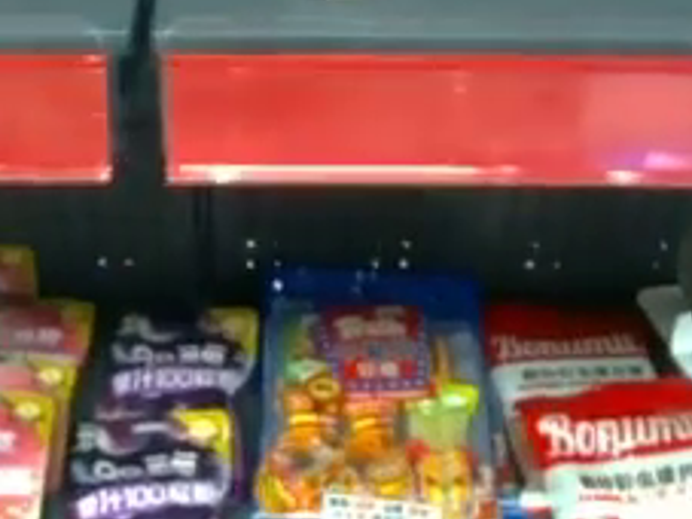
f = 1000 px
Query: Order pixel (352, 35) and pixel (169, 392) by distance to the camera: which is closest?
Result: pixel (352, 35)
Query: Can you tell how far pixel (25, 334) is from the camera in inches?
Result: 28.5
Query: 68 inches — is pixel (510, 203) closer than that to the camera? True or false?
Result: True.
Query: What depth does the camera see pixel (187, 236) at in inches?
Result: 29.6
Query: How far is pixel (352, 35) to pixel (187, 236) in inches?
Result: 17.9
